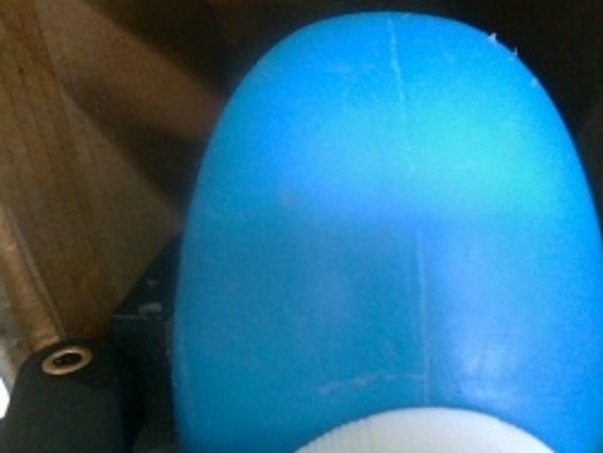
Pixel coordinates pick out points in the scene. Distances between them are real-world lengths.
Q1. Judging from the image, how far is pixel x=48, y=194 from pixel x=96, y=108? No need to be exact.
A1. 1in

Q2. Compared with pixel x=96, y=108, is the blue bottle located at x=396, y=237 farther from the camera?
A) No
B) Yes
A2. A)

Q3. I need the actual distance from pixel x=442, y=354 to pixel x=470, y=163, not the on-screen one. No need to be exact.
A3. 1in

Q4. Looking at this photo, what's the depth of pixel x=210, y=437? No need to be exact.
A4. 3in

Q5. What is the true 3D distance from pixel x=294, y=392 to the blue bottle located at x=396, y=237? No need to be exact.
A5. 1in

Q6. From the camera, how far is pixel x=470, y=163? No need to be exact.
A6. 3in

